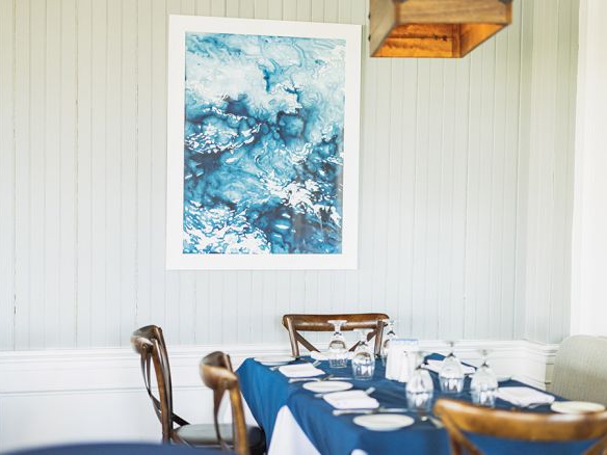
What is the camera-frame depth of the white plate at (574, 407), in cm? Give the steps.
Opposite edges: (550, 407), (605, 407)
True size parallel to the image plane ≈ 18.5 cm
Size in pixels = 605 − 550 = 55 px
Focal length ≈ 810 px
Depth = focal length × true size ÷ size in pixels = 810 × 18.5 ÷ 55 = 272.5 cm
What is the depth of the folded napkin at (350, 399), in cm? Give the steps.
Opposite edges: (324, 400), (376, 399)
True size parallel to the image plane ≈ 18.0 cm
Size in pixels = √((376 − 324)² + (400 − 399)²) = 52 px
Depth = focal length × true size ÷ size in pixels = 810 × 18.0 ÷ 52 = 280.4 cm
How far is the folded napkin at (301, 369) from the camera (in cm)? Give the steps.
Opposite edges: (281, 373), (322, 369)
True size parallel to the image plane ≈ 16.8 cm
Size in pixels = √((322 − 281)² + (373 − 369)²) = 41 px
Depth = focal length × true size ÷ size in pixels = 810 × 16.8 ÷ 41 = 331.9 cm
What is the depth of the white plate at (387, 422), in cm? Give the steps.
Opposite edges: (353, 422), (414, 422)
True size parallel to the image plane ≈ 18.9 cm
Size in pixels = 414 − 353 = 61 px
Depth = focal length × true size ÷ size in pixels = 810 × 18.9 ÷ 61 = 251.0 cm
